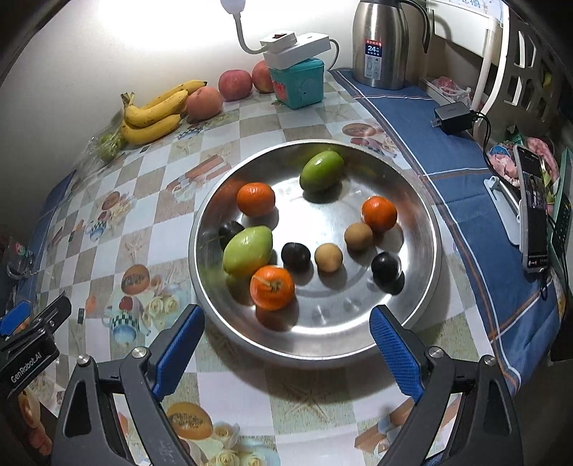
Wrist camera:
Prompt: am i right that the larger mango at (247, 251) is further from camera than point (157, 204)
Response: No.

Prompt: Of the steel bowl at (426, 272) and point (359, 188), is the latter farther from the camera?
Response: Yes.

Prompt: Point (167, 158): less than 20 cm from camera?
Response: No.

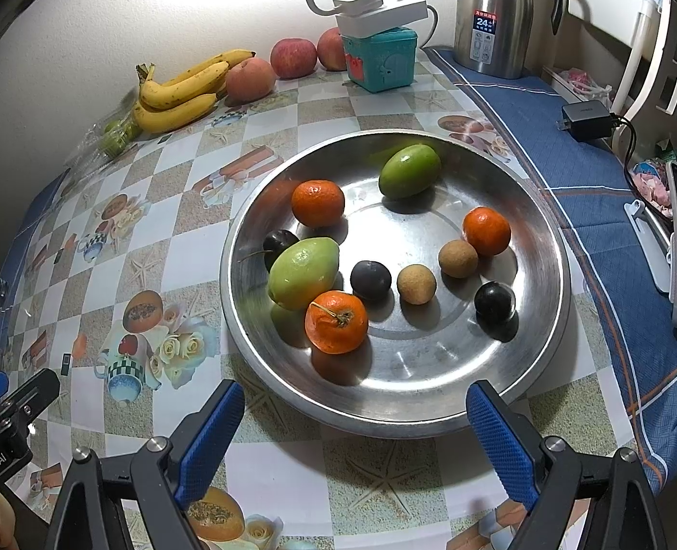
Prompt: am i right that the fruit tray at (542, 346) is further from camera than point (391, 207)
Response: No.

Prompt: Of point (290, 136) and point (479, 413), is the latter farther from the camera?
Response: No.

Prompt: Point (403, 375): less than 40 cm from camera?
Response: Yes.

